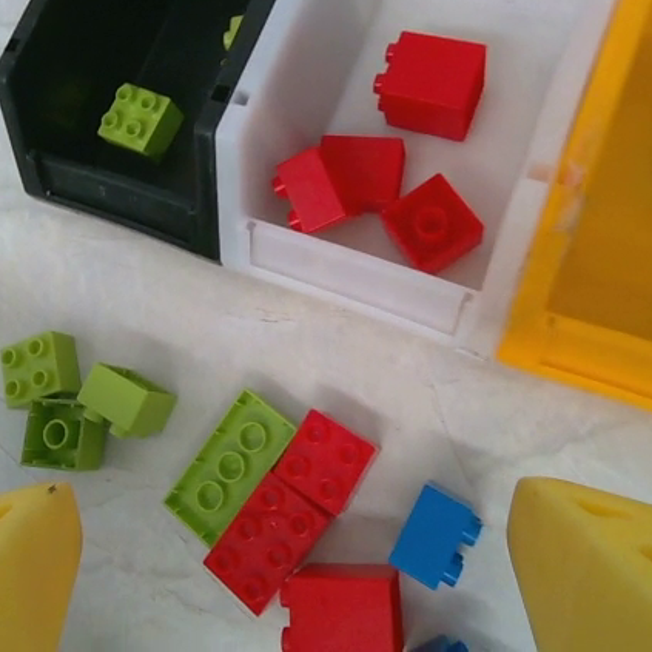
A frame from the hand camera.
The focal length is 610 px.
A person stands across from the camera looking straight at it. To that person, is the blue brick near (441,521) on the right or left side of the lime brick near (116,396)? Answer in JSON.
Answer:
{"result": "left"}
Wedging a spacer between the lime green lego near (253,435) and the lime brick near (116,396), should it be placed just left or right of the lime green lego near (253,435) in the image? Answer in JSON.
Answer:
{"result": "left"}
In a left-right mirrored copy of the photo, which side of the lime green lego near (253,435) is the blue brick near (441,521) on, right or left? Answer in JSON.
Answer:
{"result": "left"}
